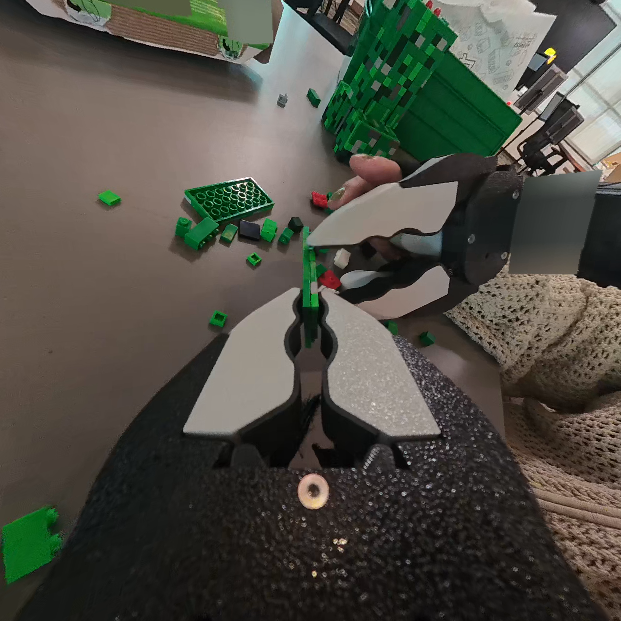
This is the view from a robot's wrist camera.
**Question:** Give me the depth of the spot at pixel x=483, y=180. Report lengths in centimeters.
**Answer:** 15

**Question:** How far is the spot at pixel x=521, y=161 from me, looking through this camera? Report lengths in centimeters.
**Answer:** 432

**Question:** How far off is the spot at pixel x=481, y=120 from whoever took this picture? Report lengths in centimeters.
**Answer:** 41

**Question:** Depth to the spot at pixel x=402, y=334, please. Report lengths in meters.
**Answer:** 0.23

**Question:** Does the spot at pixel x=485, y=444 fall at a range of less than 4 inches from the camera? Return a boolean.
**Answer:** true

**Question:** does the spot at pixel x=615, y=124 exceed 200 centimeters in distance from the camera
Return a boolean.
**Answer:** true

